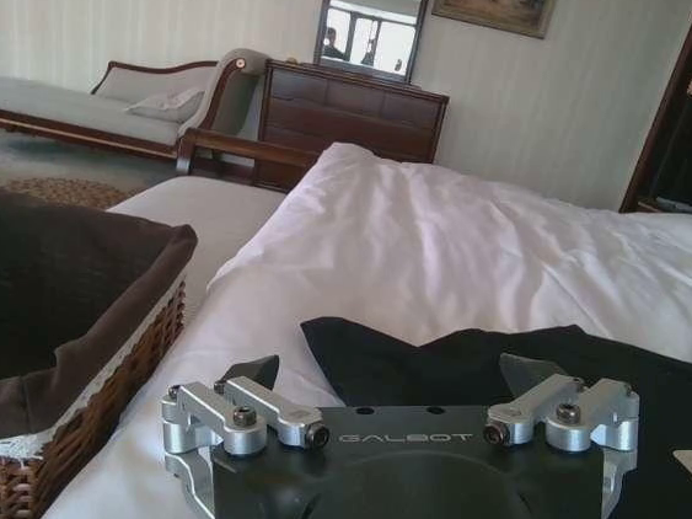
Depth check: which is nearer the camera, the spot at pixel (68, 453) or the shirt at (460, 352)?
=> The spot at pixel (68, 453)
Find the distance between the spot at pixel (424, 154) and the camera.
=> About 307 centimetres
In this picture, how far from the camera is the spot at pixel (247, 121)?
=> About 338 centimetres
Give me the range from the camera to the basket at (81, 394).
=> About 31 centimetres
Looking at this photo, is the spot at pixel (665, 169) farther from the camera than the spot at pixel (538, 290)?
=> Yes
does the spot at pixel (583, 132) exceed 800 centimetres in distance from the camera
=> No
